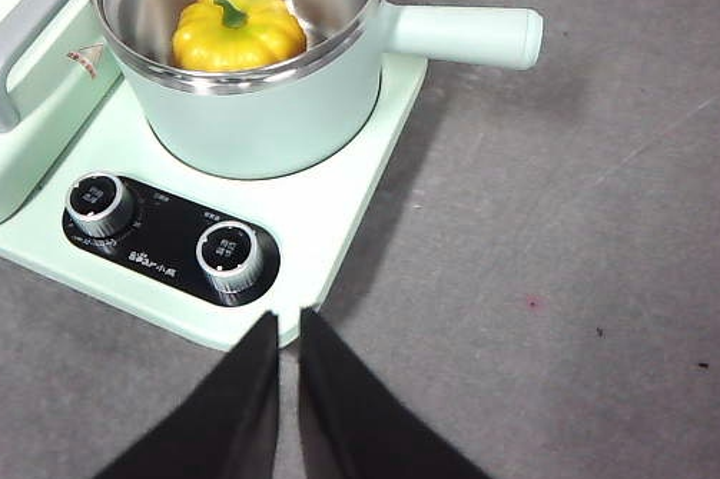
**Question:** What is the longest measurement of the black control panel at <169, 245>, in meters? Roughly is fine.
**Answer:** 0.12 meters.

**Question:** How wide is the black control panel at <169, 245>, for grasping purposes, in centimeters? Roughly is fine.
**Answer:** 5 centimeters.

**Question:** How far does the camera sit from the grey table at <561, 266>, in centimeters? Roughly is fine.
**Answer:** 39 centimeters.

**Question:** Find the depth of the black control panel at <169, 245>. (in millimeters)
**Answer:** 358 millimeters.

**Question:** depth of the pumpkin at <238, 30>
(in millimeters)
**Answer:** 375 millimeters.

